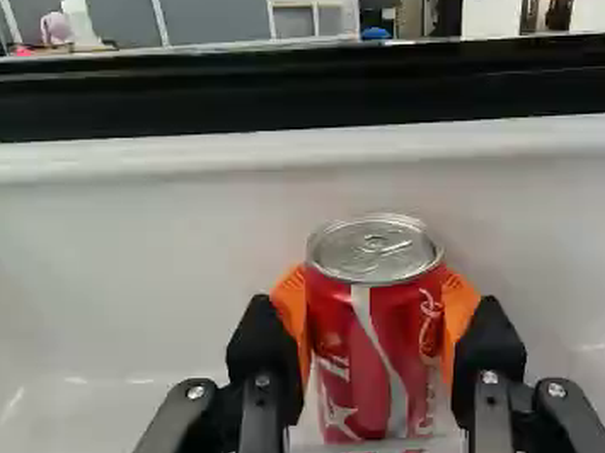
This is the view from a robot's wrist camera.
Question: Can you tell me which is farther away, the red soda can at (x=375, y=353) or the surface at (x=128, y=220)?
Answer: surface at (x=128, y=220)

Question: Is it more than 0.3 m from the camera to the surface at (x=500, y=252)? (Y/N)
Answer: N

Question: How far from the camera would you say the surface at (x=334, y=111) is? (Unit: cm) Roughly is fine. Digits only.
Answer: 17

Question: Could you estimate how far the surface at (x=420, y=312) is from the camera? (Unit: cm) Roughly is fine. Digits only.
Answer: 15

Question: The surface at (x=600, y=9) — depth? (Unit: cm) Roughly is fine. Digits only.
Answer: 505

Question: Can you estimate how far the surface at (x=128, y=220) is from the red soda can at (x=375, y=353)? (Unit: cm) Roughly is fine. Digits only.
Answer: 13

